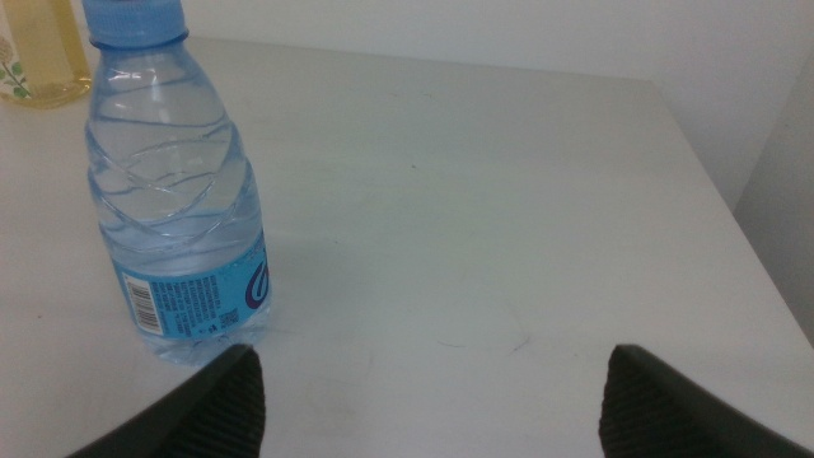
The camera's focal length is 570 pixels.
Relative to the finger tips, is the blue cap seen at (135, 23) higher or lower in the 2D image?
higher

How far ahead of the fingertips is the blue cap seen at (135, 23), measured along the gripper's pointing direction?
96 mm

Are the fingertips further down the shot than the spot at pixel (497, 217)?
yep

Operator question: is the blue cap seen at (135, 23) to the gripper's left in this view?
yep

